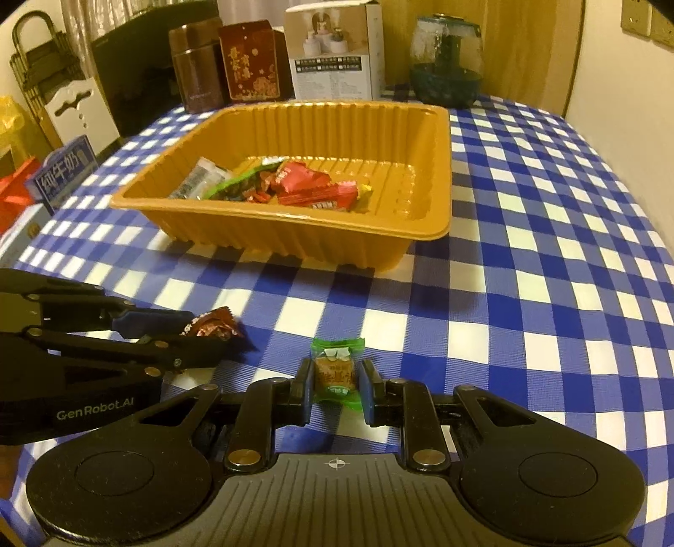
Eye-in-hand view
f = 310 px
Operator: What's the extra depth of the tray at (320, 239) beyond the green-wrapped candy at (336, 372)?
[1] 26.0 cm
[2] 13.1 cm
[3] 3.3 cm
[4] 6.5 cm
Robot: [4]
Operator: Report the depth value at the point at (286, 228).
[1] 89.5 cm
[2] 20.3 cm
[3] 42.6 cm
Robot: [2]
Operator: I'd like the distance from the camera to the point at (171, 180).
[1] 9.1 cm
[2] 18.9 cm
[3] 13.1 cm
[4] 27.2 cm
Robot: [4]
